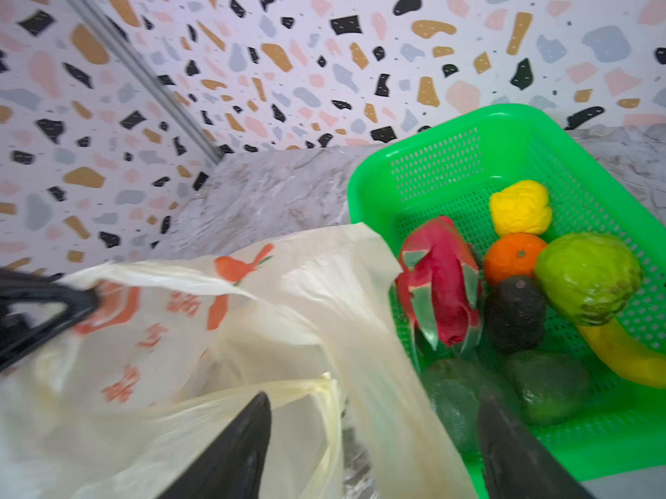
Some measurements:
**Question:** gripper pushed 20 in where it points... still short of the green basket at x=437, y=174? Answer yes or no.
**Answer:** No

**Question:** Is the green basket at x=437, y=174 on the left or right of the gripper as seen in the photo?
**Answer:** The answer is right.

